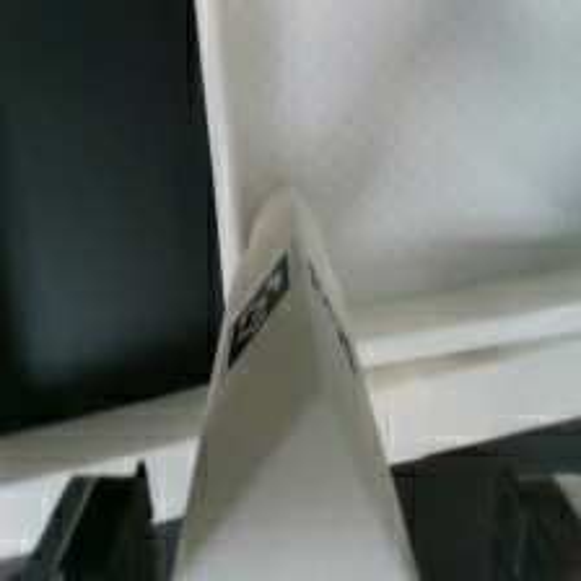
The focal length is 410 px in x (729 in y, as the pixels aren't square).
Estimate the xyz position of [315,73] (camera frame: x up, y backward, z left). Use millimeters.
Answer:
(52, -178, -9)

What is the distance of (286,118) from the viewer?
181mm

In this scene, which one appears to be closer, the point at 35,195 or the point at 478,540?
the point at 35,195

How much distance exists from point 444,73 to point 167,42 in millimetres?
120

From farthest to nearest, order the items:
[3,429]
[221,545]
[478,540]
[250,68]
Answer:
[478,540] → [3,429] → [250,68] → [221,545]

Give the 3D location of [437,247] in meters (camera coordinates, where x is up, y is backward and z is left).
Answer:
(0.010, -0.193, -0.067)

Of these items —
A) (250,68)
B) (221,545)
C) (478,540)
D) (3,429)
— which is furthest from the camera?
(478,540)

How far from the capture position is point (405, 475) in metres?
0.22

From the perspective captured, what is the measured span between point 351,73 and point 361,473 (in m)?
0.13

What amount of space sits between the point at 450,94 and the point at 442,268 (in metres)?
0.04

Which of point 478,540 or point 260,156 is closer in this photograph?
point 260,156

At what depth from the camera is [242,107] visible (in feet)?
0.59

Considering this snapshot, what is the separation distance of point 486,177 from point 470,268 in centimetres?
2.5

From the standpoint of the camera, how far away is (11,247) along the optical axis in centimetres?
18.7

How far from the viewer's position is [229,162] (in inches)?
6.31

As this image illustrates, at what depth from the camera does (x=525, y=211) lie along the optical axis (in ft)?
0.63

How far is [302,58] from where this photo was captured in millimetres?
177

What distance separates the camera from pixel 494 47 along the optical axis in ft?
0.59

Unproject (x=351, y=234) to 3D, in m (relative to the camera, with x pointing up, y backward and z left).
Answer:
(0.013, -0.191, -0.027)

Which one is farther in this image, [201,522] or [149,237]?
[149,237]

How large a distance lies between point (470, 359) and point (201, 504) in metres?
0.14

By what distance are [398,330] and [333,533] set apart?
4.60 inches

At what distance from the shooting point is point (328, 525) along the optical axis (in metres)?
0.07
